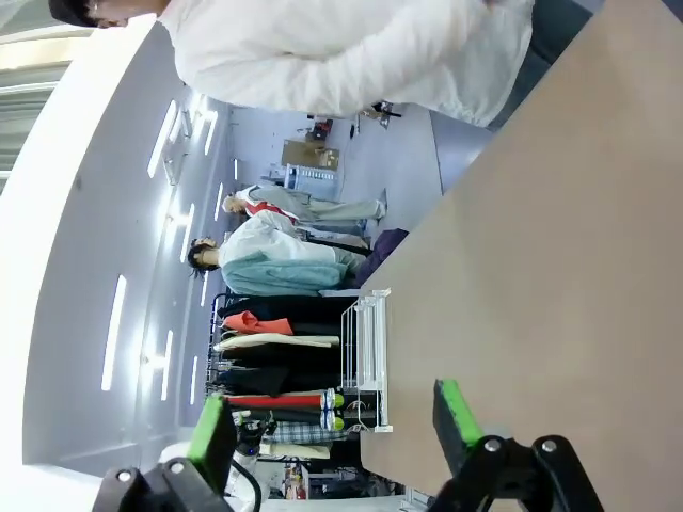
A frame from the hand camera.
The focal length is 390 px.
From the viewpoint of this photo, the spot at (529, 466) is 9 cm away.
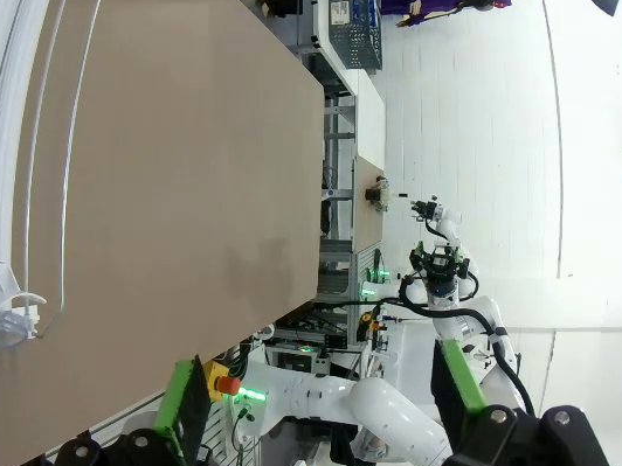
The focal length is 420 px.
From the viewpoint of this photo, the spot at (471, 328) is 107 cm away.
